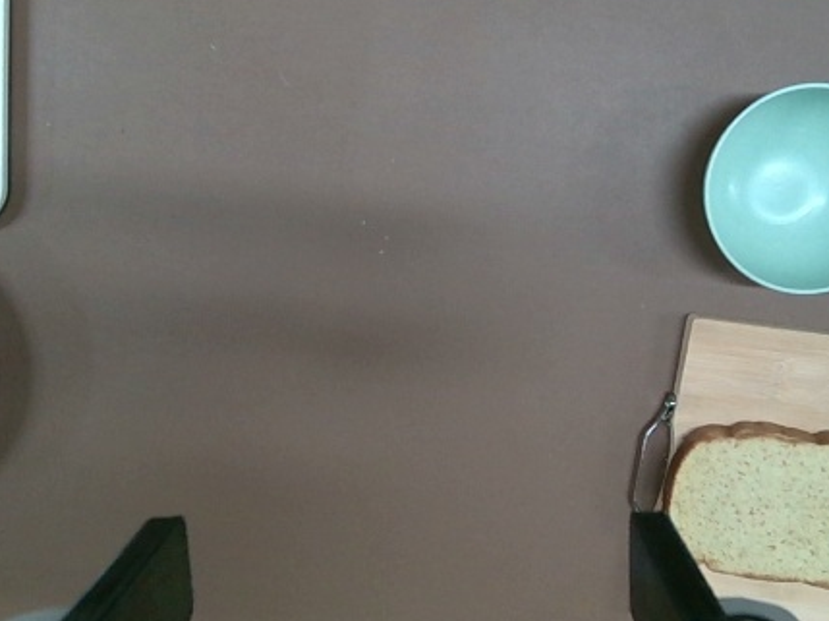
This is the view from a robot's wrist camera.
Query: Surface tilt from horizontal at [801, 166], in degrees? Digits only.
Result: 11
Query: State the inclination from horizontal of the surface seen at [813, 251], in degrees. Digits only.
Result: 42
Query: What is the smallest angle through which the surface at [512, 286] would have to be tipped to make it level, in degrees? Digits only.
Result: 0
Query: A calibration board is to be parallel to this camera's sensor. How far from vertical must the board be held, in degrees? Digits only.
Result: 76
